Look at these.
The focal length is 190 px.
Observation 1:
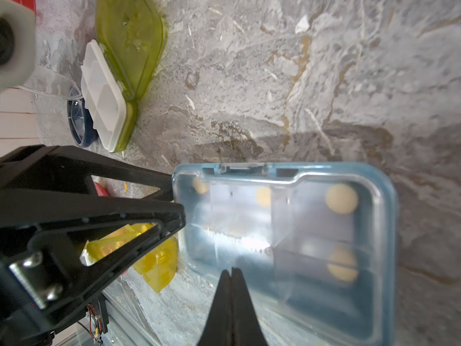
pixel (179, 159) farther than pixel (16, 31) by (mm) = 72
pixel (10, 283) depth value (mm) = 82
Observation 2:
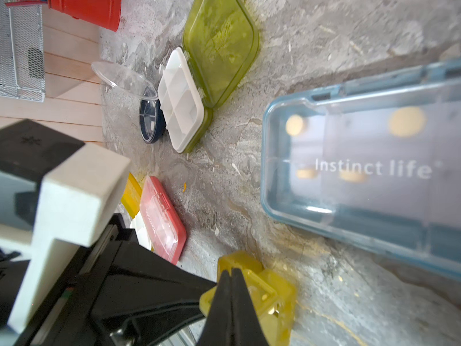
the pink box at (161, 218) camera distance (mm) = 243
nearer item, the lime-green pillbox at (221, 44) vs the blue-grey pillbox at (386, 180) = blue-grey pillbox
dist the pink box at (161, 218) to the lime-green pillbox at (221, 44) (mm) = 192
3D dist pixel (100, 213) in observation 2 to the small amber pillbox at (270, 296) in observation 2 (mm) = 103
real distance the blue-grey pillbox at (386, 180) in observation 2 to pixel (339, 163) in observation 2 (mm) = 22
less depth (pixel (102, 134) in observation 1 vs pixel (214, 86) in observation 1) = pixel (214, 86) in observation 1
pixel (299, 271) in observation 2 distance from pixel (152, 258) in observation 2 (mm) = 100
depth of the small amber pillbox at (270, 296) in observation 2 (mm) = 119
